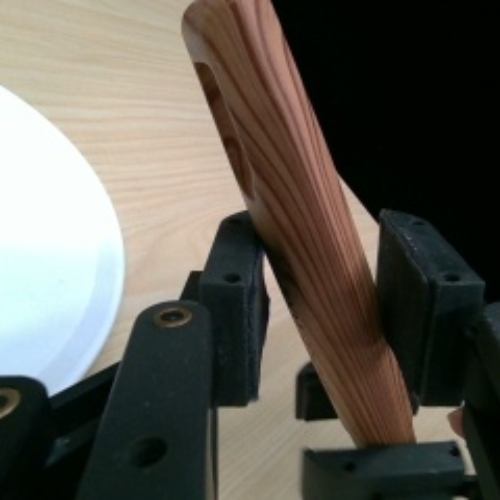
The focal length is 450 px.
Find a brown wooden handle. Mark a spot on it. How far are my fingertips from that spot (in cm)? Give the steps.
Where the fingertips would meet: at (333, 258), depth ≈ 11.2 cm
Brown wooden handle: at (234, 36), depth ≈ 8.3 cm
Forward = object depth − fingertip depth = 8.3 − 11.2 = -2.9 cm
Right of the fingertips ≈ -2.1 cm
Down from the fingertips ≈ -4.1 cm
Total distance = √(forward² + right² + down²) = √((-2.9)² + (-2.1)² + (-4.1)²) = 5.4 cm
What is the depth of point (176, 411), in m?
0.055
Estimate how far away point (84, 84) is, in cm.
29.7
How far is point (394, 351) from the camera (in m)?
0.094
